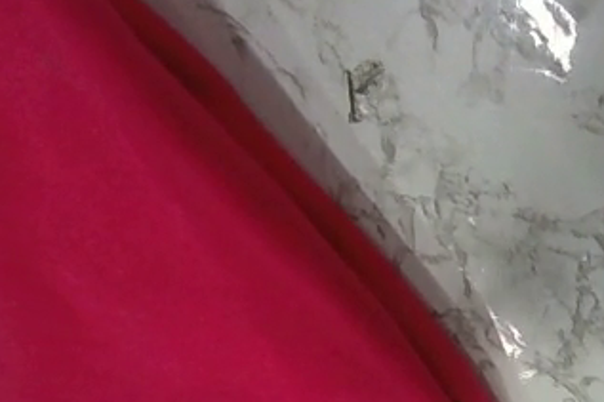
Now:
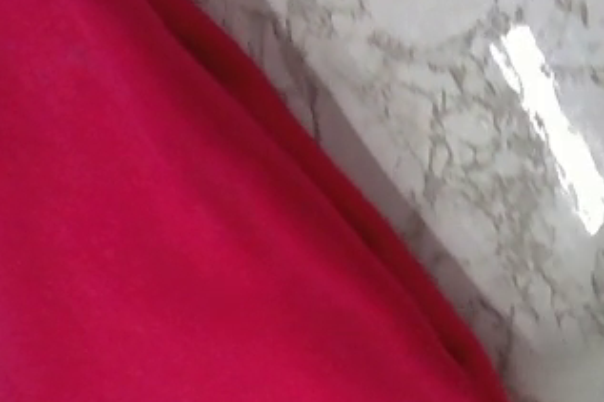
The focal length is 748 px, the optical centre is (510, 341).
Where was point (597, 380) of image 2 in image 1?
out of view
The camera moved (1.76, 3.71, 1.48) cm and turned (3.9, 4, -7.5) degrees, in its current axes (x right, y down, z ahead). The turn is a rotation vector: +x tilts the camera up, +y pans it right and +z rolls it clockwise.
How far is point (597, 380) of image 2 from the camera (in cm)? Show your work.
Same point in image 1: out of view, so can't triangulate
Depth ≈ 14.8 cm
